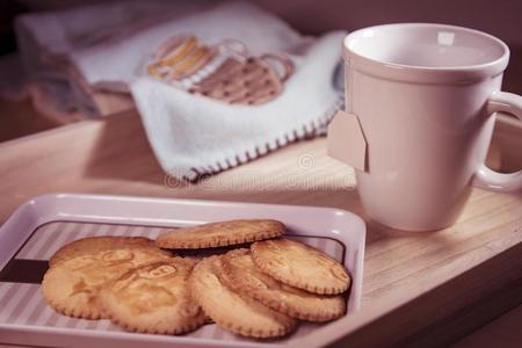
The distance of the stack of biscuits @ x=200, y=280 from the mug rim @ x=426, y=70 is about 15.0 cm.
The image puts the surface at x=193, y=187 at a depth of 62.2 cm.
The Euclidean distance from the tea bag tag @ x=347, y=140 to the shortbread cookie @ x=220, y=234 measures 8.9 cm.
The mug rim @ x=426, y=70 is at a depth of 50.9 cm.
The shortbread cookie @ x=220, y=234 is at a depth of 51.6 cm.
